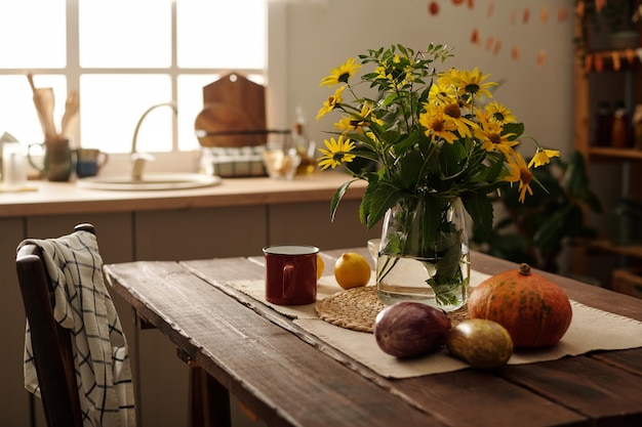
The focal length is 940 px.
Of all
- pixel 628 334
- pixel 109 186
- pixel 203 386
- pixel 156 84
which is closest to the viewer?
pixel 628 334

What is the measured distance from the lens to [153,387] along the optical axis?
3.13 metres

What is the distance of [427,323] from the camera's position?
1.43 m

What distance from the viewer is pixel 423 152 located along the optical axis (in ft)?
5.29

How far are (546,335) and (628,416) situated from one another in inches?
11.3

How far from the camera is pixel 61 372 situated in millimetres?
1543

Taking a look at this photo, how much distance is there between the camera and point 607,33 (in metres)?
4.45

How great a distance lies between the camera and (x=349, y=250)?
245 centimetres

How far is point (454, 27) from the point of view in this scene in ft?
13.7

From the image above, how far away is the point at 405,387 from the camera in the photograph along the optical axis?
131 centimetres

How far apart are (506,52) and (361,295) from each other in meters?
2.71

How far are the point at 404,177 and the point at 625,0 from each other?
3.02 meters

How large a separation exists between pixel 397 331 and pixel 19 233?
184 centimetres

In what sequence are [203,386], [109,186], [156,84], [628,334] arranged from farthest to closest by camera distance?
1. [156,84]
2. [109,186]
3. [203,386]
4. [628,334]

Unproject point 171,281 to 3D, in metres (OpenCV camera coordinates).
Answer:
(-0.33, 0.15, 2.04)

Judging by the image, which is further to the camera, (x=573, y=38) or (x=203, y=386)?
(x=573, y=38)

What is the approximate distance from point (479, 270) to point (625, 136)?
91.0 inches

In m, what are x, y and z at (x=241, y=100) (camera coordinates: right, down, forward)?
(-0.32, -0.46, 3.83)

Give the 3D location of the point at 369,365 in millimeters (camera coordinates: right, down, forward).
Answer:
(73, 227, 1401)

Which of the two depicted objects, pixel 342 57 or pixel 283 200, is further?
pixel 342 57

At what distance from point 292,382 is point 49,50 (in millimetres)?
2667

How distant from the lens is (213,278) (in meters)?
2.09

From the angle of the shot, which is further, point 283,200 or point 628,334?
point 283,200
